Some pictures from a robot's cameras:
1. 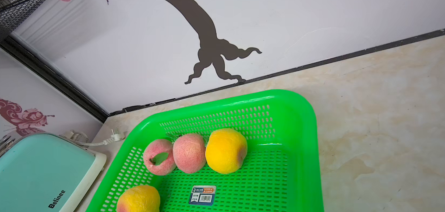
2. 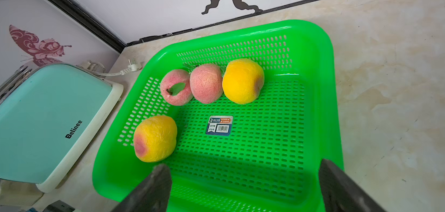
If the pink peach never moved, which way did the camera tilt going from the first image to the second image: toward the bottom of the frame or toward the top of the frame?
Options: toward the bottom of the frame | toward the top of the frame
toward the bottom of the frame
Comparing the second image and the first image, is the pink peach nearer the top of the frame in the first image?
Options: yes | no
no
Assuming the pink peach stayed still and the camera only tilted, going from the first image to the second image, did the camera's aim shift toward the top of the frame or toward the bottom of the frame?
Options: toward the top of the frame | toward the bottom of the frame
toward the bottom of the frame
